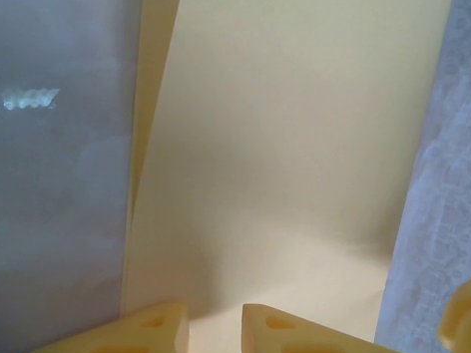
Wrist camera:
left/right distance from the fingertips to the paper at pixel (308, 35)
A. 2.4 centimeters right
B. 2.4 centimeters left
A
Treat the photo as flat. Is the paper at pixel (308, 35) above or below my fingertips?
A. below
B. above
B
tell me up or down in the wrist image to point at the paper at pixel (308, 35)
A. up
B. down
A
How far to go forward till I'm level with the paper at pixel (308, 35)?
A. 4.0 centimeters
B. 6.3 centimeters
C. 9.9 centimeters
A
